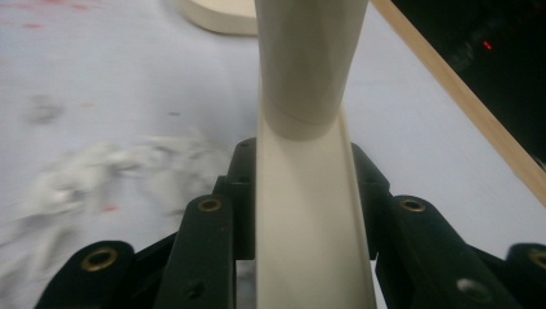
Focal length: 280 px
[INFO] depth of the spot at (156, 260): 66mm
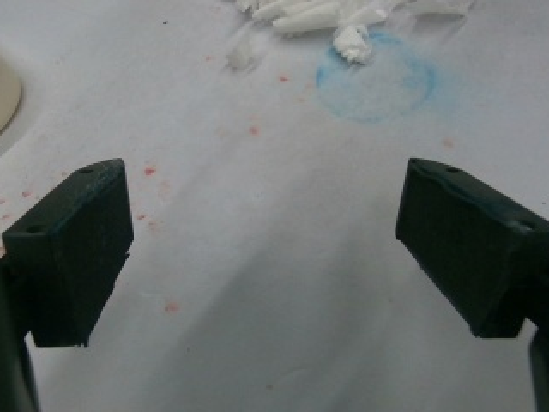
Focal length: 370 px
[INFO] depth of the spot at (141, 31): 196mm
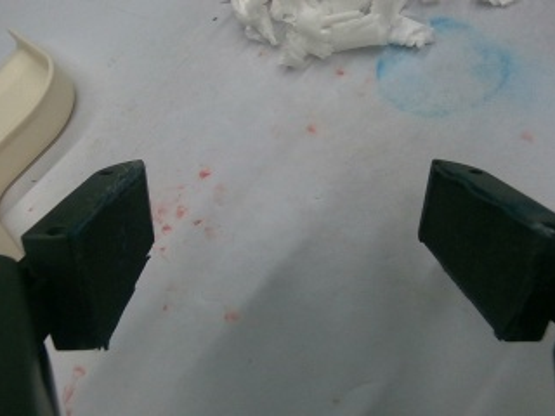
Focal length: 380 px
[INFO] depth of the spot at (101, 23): 227mm
